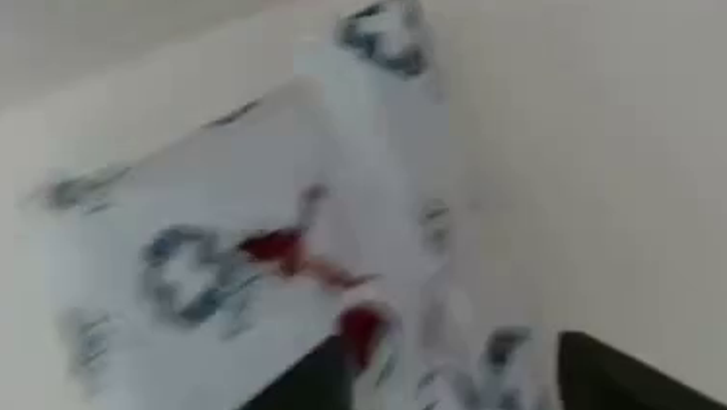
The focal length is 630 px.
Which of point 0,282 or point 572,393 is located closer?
point 572,393

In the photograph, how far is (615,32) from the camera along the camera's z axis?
0.17 meters

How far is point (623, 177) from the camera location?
175mm

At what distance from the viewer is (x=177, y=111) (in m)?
0.19

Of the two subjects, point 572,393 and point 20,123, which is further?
point 20,123

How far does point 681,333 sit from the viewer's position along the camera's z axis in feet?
0.56

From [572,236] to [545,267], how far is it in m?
0.01

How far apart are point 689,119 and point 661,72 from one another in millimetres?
15

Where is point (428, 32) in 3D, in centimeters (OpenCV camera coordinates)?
(1.9, -4.9, 18.4)

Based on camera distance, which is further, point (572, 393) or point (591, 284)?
point (591, 284)

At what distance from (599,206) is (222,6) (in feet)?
0.40

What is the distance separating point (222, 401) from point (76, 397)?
87mm

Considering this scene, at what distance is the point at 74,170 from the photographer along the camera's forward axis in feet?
0.65

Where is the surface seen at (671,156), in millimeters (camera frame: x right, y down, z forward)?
(86, -13, 172)

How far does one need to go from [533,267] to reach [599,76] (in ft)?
0.19

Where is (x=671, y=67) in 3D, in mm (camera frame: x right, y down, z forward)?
(85, -38, 172)

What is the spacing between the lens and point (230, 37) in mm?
189

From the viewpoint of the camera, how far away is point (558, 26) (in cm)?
17.8

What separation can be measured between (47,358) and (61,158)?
6.5 cm

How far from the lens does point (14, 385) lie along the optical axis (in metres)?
0.21

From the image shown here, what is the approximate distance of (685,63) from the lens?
0.562 ft
